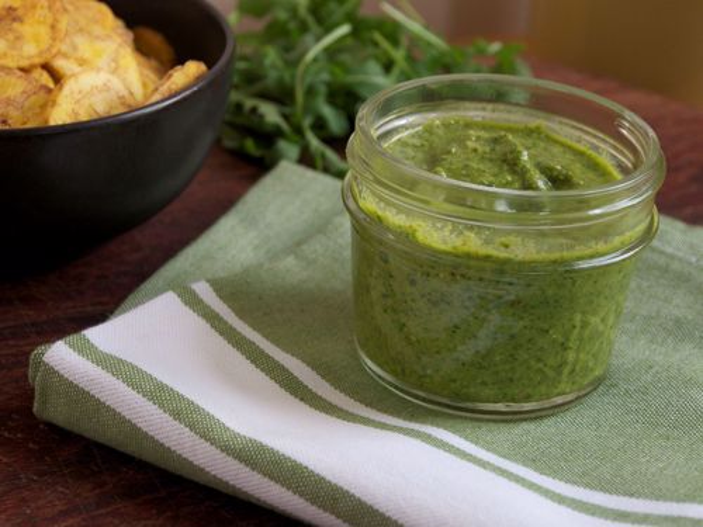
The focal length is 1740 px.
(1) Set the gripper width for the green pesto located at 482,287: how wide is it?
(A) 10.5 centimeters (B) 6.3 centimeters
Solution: B
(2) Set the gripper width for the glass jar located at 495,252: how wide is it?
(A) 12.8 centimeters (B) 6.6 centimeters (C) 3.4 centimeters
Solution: B
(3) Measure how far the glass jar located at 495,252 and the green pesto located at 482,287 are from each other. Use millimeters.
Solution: 9 millimeters.
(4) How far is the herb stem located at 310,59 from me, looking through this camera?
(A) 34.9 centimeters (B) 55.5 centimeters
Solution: B
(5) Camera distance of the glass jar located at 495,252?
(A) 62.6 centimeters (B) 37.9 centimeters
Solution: B
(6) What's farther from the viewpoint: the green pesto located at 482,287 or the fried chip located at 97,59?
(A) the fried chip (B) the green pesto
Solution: A
